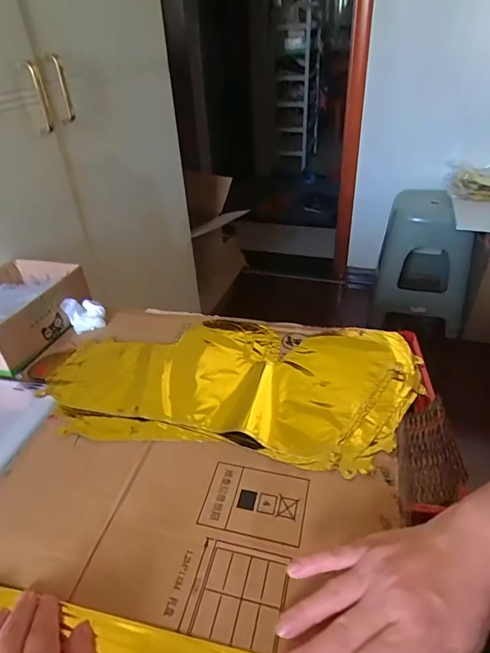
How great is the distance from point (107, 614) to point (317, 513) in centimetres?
18.2

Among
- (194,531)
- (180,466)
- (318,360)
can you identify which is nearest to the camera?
(194,531)

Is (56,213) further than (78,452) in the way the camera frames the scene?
Yes

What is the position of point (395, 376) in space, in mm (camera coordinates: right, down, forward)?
(180, 60, 505)

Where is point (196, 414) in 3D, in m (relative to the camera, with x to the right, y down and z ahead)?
(-0.053, 0.096, 0.461)

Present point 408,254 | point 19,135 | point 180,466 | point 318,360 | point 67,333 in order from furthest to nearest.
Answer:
point 408,254 > point 19,135 > point 67,333 > point 318,360 > point 180,466

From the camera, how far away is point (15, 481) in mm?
410

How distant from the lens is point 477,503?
0.310 m

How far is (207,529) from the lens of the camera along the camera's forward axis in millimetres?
364

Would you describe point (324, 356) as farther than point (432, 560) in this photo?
Yes

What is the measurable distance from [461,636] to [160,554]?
0.222 metres

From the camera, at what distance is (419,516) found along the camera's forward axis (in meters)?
0.631

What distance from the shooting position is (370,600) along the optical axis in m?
0.279

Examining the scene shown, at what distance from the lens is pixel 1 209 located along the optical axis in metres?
0.768

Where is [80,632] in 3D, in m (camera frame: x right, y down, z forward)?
(-0.117, 0.219, 0.302)

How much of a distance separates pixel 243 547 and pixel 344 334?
0.314 metres

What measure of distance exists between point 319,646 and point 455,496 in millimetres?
469

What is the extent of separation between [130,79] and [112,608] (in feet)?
4.060

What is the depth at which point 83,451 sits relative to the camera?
43.8cm

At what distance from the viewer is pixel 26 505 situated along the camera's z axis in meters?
0.391

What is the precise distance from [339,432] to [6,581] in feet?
1.053

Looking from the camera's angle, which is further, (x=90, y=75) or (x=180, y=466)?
(x=90, y=75)

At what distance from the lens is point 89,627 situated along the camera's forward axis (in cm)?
30.7
